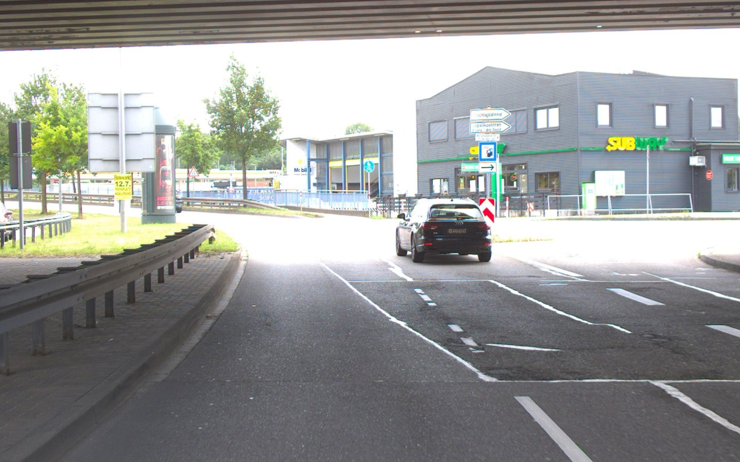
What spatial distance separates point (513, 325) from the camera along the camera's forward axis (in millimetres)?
16802

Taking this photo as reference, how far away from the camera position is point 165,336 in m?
13.9

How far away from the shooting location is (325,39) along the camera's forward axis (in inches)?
1177

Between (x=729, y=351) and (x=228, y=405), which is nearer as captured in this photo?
(x=228, y=405)

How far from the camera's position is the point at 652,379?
11.9 m

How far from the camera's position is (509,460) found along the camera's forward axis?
26.6 feet

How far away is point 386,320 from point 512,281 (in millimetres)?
7199

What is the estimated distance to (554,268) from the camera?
28.0m

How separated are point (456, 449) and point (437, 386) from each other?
9.82ft

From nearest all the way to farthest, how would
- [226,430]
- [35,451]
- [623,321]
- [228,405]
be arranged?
[35,451]
[226,430]
[228,405]
[623,321]

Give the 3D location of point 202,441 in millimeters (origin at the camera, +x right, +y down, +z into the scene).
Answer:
(-1093, 1367, 8731)

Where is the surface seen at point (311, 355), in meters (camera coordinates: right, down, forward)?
(-0.59, 1.26, 13.55)

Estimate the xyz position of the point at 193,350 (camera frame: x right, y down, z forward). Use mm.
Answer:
(-1832, 1237, 13917)

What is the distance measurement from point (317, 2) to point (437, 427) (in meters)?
16.3

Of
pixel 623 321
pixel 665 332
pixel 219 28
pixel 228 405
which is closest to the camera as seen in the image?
pixel 228 405

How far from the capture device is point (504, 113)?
1593 inches

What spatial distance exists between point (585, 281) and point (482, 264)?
5.27m

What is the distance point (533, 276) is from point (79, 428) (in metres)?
17.7

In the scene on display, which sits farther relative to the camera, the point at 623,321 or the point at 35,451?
the point at 623,321

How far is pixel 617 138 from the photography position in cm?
6890

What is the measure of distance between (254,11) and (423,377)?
49.9 feet

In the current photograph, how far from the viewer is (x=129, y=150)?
51.0 m
